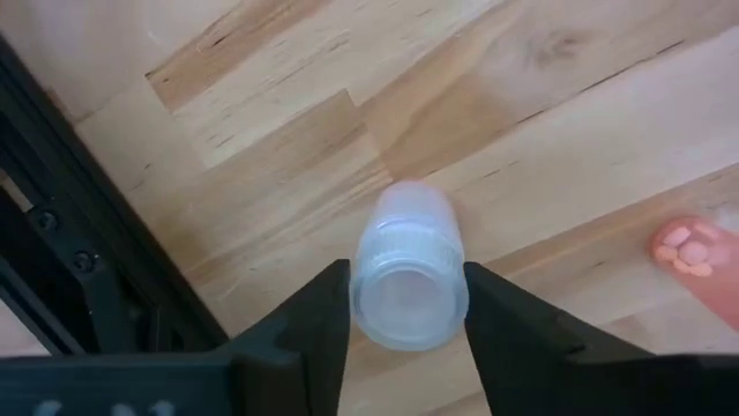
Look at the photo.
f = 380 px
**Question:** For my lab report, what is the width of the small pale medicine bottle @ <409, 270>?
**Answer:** 3.0 cm

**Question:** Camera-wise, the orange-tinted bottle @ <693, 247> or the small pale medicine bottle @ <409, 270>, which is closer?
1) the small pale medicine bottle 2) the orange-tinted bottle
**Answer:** 1

